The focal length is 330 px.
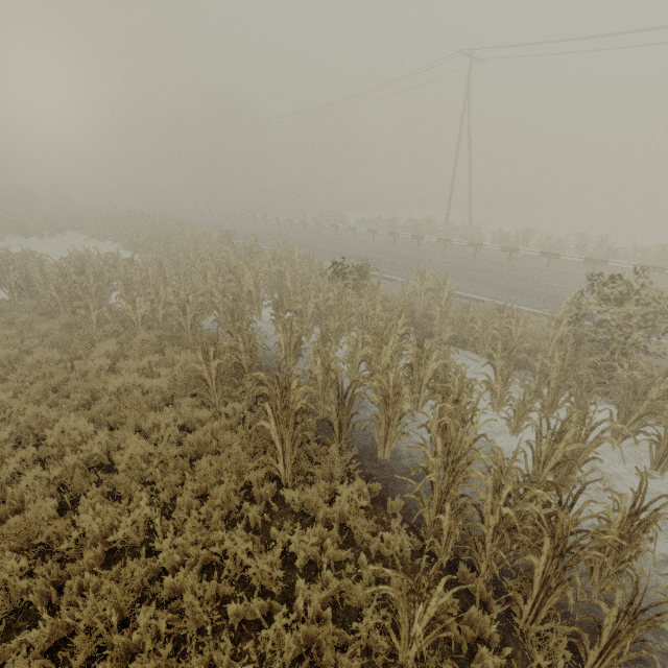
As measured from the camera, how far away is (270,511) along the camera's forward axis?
5.17m

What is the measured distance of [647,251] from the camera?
17922 millimetres

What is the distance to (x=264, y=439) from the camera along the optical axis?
4957 millimetres

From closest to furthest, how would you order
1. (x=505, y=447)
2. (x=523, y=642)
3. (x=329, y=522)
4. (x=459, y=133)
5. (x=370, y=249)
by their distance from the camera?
(x=523, y=642)
(x=329, y=522)
(x=505, y=447)
(x=370, y=249)
(x=459, y=133)

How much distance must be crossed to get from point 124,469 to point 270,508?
2.48m

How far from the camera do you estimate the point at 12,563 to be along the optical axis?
12.7 ft

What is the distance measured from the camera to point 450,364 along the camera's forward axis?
7.26 m

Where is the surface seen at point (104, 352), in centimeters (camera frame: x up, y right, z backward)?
(-48, -598, -871)

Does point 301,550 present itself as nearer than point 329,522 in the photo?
Yes

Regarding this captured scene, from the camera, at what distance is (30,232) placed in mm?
28672

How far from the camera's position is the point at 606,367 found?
7.87m

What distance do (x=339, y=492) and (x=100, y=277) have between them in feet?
42.7

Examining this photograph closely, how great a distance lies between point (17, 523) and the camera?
4.44 meters

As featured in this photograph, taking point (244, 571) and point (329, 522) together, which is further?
point (329, 522)

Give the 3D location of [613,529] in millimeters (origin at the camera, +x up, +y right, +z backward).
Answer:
(-2179, 3109, -3719)

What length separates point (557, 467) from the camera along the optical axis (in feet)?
17.0

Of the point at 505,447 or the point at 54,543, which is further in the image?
the point at 505,447

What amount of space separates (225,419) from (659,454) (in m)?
7.94

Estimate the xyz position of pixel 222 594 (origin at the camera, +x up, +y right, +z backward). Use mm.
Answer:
(-3225, -1377, -4137)

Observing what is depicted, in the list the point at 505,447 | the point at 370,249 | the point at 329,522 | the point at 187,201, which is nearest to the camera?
the point at 329,522

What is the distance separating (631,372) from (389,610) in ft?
21.1
